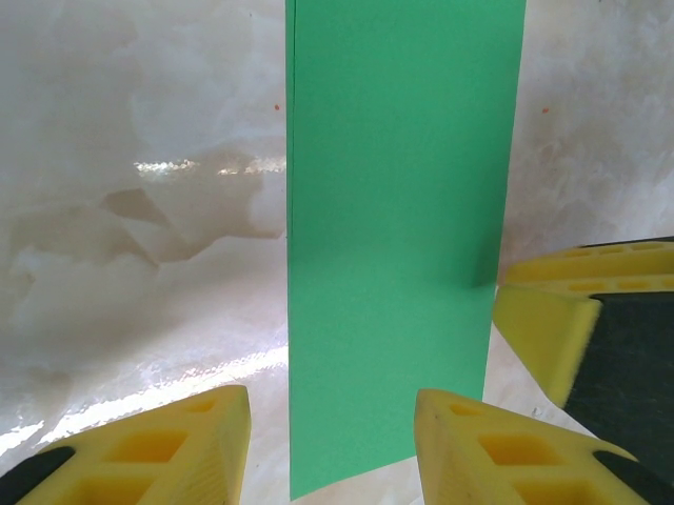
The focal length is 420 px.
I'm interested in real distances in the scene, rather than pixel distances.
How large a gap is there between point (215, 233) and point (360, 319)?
60 mm

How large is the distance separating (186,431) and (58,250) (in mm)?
56

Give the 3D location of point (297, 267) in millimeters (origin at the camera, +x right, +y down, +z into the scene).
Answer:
(-10, 4, 129)

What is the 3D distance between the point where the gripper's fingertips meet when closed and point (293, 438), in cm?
5.7

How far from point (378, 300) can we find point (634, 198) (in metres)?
0.18

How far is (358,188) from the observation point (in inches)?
5.29

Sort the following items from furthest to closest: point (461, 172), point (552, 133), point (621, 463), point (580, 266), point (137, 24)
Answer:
point (552, 133), point (461, 172), point (580, 266), point (137, 24), point (621, 463)

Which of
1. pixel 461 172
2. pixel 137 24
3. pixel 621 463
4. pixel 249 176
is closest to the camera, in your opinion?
pixel 621 463

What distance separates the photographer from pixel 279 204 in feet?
0.40

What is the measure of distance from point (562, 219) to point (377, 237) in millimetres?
113

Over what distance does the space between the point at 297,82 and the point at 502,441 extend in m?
0.10

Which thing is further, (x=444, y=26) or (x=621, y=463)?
(x=444, y=26)

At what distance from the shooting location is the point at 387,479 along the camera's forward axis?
0.17 metres

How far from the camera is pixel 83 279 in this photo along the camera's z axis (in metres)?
0.10

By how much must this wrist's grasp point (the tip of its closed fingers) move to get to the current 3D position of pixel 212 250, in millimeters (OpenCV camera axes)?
(-33, -36, 20)

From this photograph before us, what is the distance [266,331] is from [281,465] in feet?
0.17

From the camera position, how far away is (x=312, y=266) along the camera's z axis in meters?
0.13

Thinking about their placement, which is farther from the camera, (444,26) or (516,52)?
(516,52)

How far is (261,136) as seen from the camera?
11.4cm

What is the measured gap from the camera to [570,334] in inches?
4.27

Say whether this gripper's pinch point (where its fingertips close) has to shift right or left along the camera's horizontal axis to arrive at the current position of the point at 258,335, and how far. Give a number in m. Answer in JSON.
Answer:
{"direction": "left", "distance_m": 0.023}

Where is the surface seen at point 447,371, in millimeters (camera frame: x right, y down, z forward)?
(50, 50, 177)

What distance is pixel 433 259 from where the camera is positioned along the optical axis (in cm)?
15.9

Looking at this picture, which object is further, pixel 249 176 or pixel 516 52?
pixel 516 52

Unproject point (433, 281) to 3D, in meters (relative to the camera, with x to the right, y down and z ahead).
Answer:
(0.040, 0.010, 0.161)

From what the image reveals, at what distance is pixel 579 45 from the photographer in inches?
7.08

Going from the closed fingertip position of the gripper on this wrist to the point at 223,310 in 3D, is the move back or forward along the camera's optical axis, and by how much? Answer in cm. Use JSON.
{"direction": "forward", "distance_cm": 2.5}
